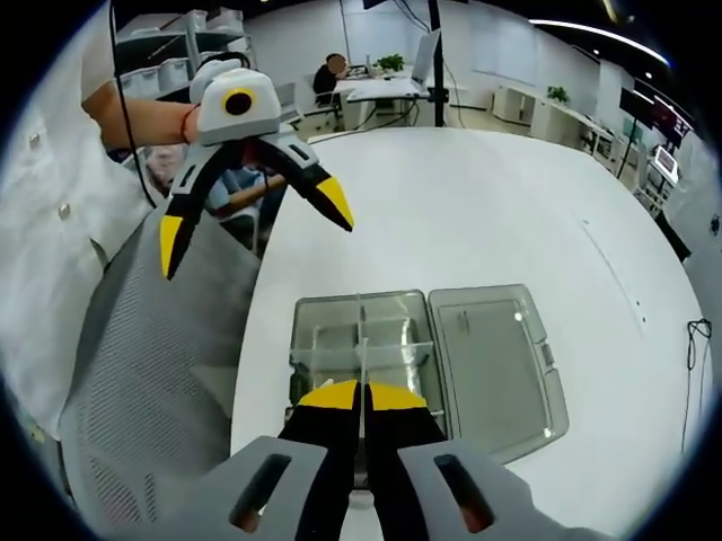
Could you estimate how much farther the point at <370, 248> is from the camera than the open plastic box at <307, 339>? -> Roughly 9.2 cm.
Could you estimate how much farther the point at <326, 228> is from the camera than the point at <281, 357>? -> Roughly 12.0 cm.
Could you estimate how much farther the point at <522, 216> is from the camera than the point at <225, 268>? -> Roughly 5.7 cm.
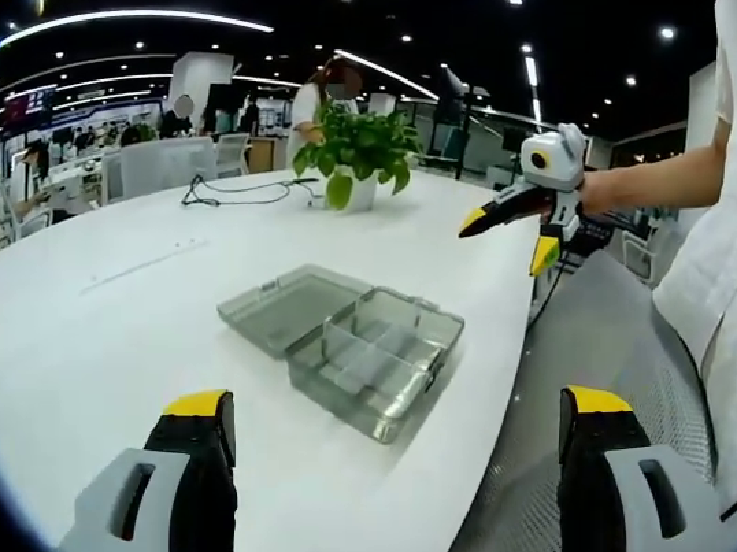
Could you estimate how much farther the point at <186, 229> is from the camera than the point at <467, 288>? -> Roughly 8.9 cm.
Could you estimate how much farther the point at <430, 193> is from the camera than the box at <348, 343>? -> Roughly 93.6 cm.
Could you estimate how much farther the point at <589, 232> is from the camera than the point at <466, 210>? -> Roughly 116.0 cm.
